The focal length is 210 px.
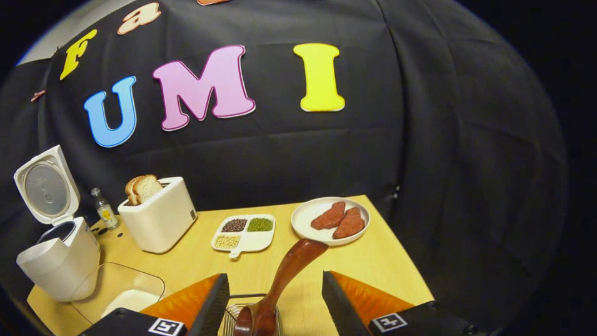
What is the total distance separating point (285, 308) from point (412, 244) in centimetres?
72.5

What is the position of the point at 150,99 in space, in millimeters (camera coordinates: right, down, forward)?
(-536, -315, 561)

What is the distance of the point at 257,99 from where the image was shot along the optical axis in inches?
24.89

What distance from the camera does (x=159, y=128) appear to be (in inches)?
23.65

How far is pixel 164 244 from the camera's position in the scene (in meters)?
0.392

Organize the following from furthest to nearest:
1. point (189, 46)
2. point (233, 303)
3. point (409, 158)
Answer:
1. point (409, 158)
2. point (189, 46)
3. point (233, 303)

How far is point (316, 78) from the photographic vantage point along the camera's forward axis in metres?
0.641

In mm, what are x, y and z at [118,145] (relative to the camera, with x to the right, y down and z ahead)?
(-740, -137, 578)

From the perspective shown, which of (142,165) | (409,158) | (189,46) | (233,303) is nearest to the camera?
(233,303)

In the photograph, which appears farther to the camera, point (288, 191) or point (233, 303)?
point (288, 191)

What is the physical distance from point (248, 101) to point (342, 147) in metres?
0.387

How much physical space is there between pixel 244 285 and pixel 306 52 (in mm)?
789

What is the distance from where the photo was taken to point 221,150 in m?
0.664

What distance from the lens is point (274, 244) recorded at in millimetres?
429

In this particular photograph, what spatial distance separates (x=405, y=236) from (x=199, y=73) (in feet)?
3.678

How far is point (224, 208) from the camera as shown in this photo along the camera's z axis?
0.730 meters

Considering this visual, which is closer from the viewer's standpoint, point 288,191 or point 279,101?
point 279,101

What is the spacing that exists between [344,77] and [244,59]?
0.356 metres

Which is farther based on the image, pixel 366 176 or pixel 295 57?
pixel 366 176

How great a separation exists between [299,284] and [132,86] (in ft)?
3.050

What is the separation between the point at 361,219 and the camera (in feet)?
1.532

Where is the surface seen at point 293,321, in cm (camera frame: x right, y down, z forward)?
(0.3, 26.5, 22.2)

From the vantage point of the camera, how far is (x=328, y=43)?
60.4 centimetres
